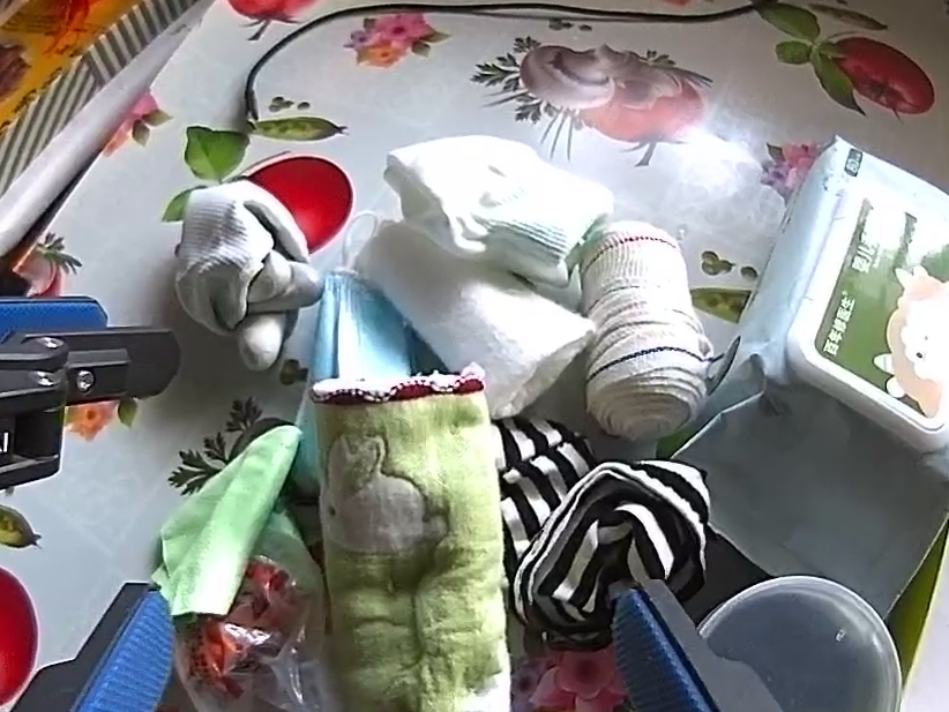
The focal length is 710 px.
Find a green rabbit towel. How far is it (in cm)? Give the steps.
Location: (412, 527)
Endpoints: (324, 556), (502, 544)
Span in the image = sqrt((502 - 324)**2 + (556 - 544)**2) = 178 px
Actual span ~ 5.5 cm
Depth = focal length * actual span / span in the image = 710 * 5.5 / 178 = 21.9 cm
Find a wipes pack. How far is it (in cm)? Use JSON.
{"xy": [842, 413], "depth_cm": 18.3}
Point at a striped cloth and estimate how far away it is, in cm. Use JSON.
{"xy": [592, 533], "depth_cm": 20.9}
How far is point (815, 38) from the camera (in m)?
0.325
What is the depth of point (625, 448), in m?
0.258
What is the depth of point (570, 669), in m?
0.228
